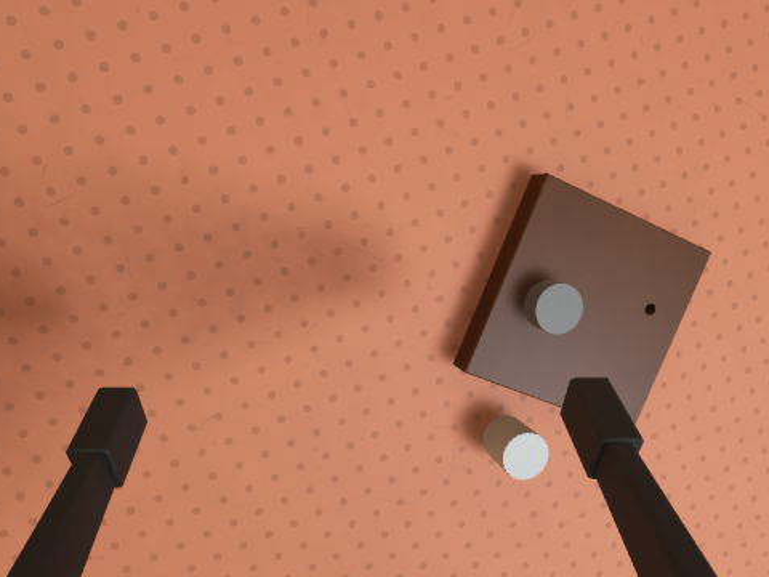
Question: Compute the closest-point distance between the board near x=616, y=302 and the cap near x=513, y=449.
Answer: 0.011 meters

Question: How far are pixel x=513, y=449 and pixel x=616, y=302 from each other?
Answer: 0.063 meters

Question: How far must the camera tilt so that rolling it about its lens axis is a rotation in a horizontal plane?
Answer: 17°

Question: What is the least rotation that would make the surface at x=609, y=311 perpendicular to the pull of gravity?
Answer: 0°

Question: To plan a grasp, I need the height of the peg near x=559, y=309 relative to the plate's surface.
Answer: 0.008 meters

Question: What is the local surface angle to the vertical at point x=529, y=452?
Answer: 90°

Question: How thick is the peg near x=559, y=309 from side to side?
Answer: 0.017 meters

